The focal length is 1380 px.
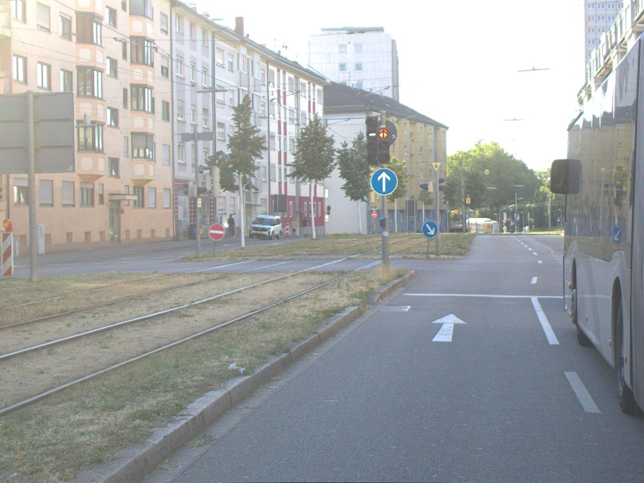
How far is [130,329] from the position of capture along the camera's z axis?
18.2 meters

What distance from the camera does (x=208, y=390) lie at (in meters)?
10.8

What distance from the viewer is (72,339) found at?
16904 mm

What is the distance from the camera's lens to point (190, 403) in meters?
9.96

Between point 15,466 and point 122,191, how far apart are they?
68.7 m

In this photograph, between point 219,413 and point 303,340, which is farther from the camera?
point 303,340

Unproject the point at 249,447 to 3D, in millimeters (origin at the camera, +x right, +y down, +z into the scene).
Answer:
(-472, 1336, 9012)

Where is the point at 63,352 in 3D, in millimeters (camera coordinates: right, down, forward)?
(-2805, 1197, 14959)

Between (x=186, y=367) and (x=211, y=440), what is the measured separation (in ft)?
11.3

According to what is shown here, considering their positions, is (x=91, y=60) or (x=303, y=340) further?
(x=91, y=60)

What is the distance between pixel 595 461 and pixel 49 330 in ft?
37.1

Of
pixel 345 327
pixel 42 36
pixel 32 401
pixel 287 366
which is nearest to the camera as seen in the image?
pixel 32 401

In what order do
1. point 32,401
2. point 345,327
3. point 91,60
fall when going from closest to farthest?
1. point 32,401
2. point 345,327
3. point 91,60

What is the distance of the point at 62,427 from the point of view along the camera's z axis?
9347mm

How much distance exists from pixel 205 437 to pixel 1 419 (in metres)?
1.66

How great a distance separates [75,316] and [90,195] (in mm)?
50168

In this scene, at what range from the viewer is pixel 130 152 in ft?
254

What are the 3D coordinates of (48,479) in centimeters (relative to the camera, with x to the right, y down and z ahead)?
(-144, 124, 725)

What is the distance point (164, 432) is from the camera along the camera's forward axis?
8739mm

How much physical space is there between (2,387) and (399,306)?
489 inches

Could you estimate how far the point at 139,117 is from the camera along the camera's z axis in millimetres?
79079

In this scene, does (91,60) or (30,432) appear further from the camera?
(91,60)

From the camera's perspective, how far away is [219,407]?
32.4ft
